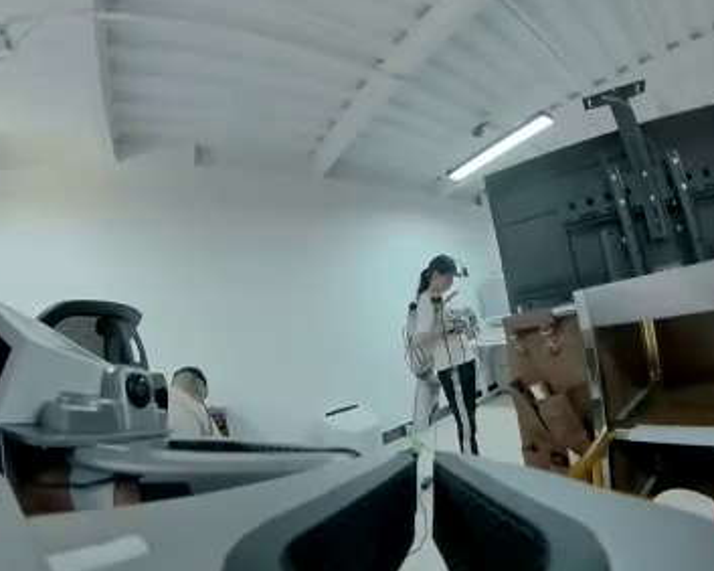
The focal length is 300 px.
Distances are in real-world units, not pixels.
* **straight-line distance point column 545, row 215 to point column 698, row 250:** 57.9 centimetres
* **farther one between point column 433, row 203 and point column 158, row 185:** Point column 433, row 203
* **point column 545, row 215 camera distance:** 105.0 centimetres
* **point column 532, row 235 range from camera:** 109.2 centimetres
